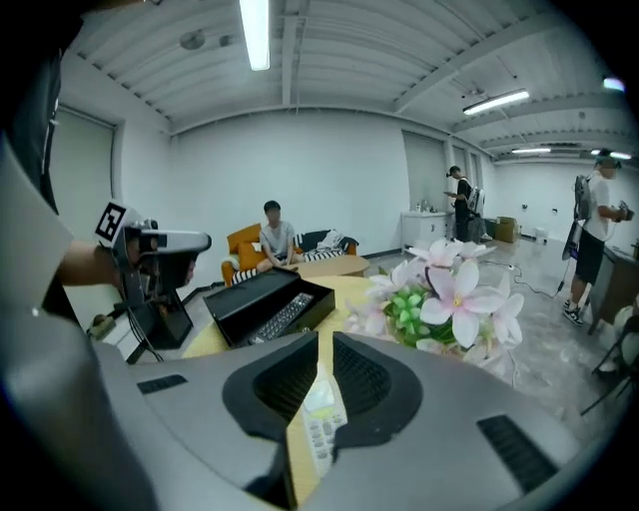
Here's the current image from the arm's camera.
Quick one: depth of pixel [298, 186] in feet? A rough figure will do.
about 7 ft
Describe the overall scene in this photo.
A gripper is held over a table with flowers on it, in a large room with white walls and strip lights on the ceiling. One person sits on a sofa at the back, and two people wearing caps stand on the right.
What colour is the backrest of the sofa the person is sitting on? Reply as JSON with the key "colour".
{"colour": "orange"}
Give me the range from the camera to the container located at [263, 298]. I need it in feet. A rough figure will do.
about 1 ft
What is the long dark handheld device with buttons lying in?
It is lying in the open black box on the table.
